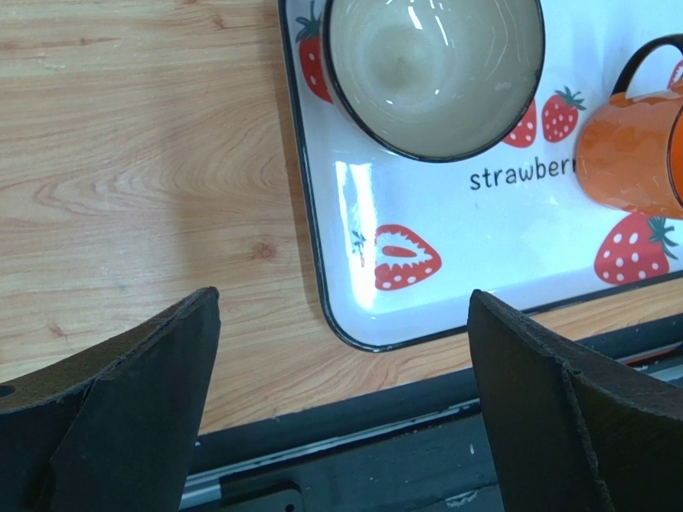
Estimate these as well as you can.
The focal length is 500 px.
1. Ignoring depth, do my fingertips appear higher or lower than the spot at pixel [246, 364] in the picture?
Higher.
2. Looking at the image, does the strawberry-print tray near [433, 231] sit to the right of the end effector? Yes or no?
Yes.
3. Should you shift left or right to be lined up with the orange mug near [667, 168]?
Right.
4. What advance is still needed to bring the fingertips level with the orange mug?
Approximately 147 mm.
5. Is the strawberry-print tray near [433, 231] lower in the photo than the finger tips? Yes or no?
No.
